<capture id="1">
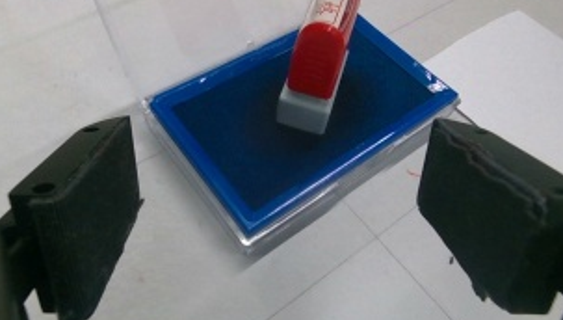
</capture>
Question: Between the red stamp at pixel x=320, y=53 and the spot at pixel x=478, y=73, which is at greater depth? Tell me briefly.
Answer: Probably the spot at pixel x=478, y=73.

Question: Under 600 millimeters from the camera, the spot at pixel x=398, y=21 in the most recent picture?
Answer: yep

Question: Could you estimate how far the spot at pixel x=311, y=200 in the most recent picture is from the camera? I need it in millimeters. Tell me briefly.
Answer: 173 millimeters, roughly.

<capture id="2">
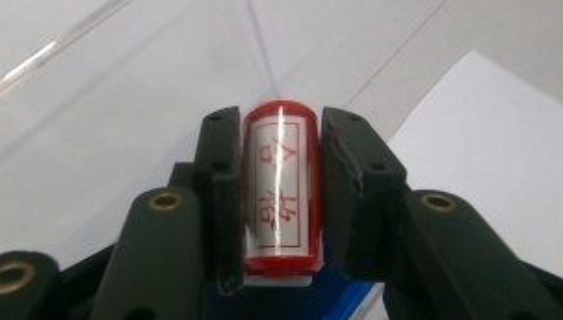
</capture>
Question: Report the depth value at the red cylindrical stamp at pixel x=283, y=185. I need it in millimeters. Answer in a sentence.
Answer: The camera is 105 millimeters from the red cylindrical stamp at pixel x=283, y=185.

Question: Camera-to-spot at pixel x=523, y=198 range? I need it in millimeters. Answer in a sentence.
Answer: I'd estimate 201 millimeters.

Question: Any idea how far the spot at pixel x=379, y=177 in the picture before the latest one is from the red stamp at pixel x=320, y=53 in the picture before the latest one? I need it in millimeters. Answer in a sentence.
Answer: It comes to 72 millimeters.

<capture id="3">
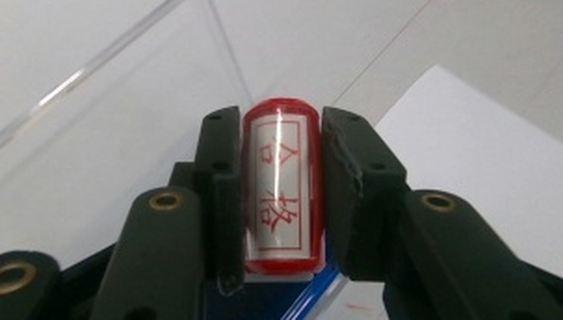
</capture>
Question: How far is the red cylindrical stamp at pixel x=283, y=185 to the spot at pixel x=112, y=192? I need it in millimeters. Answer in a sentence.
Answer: It's about 149 millimeters.

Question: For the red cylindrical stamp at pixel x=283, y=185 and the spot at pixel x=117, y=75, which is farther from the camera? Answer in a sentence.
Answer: The spot at pixel x=117, y=75, it's more distant.

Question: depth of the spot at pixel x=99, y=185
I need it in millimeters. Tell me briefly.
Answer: Looks like 220 millimeters.

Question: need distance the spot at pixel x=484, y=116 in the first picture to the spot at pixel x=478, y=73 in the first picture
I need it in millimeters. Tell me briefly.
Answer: 33 millimeters or so.

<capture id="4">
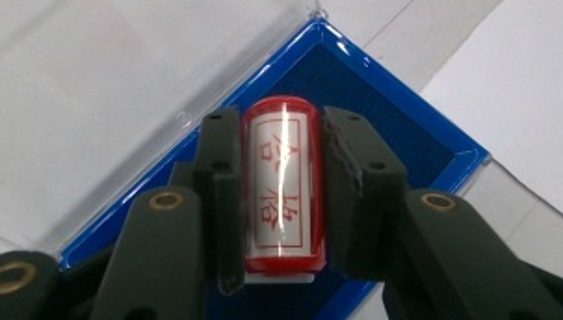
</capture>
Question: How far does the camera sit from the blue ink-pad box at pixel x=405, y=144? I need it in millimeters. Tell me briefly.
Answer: About 149 millimeters from the camera.

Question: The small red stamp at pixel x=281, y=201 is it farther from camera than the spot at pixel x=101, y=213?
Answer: nope

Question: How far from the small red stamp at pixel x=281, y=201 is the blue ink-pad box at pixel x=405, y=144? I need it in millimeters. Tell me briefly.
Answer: About 66 millimeters.

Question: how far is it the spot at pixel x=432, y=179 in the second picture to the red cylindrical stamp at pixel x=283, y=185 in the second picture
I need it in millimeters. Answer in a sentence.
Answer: It comes to 122 millimeters.

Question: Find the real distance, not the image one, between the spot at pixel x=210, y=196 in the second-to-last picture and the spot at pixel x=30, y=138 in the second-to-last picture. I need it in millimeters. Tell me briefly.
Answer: approx 198 millimeters

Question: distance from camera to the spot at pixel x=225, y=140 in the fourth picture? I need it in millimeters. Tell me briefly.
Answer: Somewhere near 97 millimeters.

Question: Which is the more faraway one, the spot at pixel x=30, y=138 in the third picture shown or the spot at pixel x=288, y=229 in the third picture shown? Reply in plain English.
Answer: Farther: the spot at pixel x=30, y=138 in the third picture shown

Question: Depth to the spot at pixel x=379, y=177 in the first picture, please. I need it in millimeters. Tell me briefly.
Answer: Close to 198 millimeters.

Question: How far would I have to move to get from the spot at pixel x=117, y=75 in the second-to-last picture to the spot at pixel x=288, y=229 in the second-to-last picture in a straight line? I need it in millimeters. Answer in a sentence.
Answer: I'd say 198 millimeters.

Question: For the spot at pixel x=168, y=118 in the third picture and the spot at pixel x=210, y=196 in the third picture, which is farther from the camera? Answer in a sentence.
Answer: The more distant is the spot at pixel x=168, y=118 in the third picture.

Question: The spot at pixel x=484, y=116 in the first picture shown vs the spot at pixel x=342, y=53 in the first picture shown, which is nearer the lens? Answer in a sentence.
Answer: The spot at pixel x=342, y=53 in the first picture shown is in front.

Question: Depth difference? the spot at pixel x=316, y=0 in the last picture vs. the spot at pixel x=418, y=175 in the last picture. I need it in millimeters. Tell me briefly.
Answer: 37 millimeters farther.

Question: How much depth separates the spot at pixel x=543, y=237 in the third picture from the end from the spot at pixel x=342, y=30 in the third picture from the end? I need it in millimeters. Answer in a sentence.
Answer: My estimate is 52 millimeters.

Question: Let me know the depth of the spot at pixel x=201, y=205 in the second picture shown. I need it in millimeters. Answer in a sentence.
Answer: The spot at pixel x=201, y=205 in the second picture shown sits about 86 millimeters away.

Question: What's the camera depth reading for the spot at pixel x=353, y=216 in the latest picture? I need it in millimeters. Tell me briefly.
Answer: Roughly 87 millimeters from the viewpoint.

